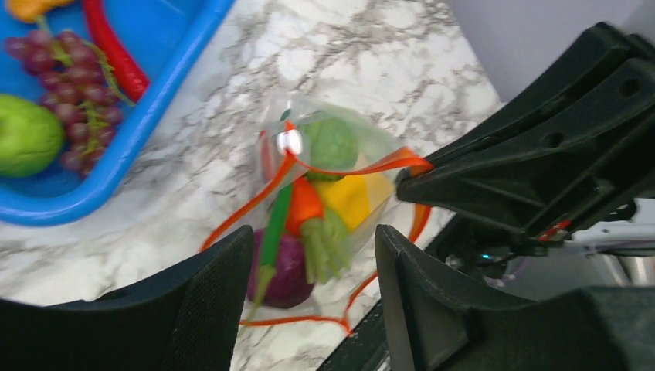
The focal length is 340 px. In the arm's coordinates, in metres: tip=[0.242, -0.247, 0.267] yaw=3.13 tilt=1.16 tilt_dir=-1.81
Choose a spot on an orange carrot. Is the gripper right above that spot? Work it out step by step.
Orange carrot: at (306, 208)
Going straight down, the gripper lands at: (213, 252)
Gap right in the picture ≈ 0.052 m
Gap up in the picture ≈ 0.034 m
Picture right, in the arm's axes = (cos(yaw), sin(yaw)) = (cos(3.13), sin(3.13)) = (-1.000, 0.012)
Picture up, in the arm's axes = (-sin(yaw), cos(yaw)) = (-0.012, -1.000)
Move = gap right × picture right + gap up × picture up = 0.052 × (-1.000, 0.012) + 0.034 × (-0.012, -1.000) = (-0.052, -0.033) m
Goal = tip + move = (0.242, -0.247) + (-0.052, -0.033) = (0.190, -0.280) m
Length of the move = √((-0.052)² + (-0.033)²) = 0.062 m
Lined up (within 0.02 m)? 0.062 ≥ 0.02, so no
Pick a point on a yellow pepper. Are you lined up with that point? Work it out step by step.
Yellow pepper: at (353, 195)
Going straight down, the gripper lands at: (213, 252)
Gap right in the picture ≈ 0.139 m
Gap up in the picture ≈ 0.065 m
Picture right, in the arm's axes = (cos(yaw), sin(yaw)) = (cos(3.13), sin(3.13)) = (-1.000, 0.012)
Picture up, in the arm's axes = (-sin(yaw), cos(yaw)) = (-0.012, -1.000)
Move = gap right × picture right + gap up × picture up = 0.139 × (-1.000, 0.012) + 0.065 × (-0.012, -1.000) = (-0.140, -0.063) m
Goal = tip + move = (0.242, -0.247) + (-0.140, -0.063) = (0.102, -0.310) m
Length of the move = √((-0.140)² + (-0.063)²) = 0.154 m
Lined up (within 0.02 m)? 0.154 ≥ 0.02, so no
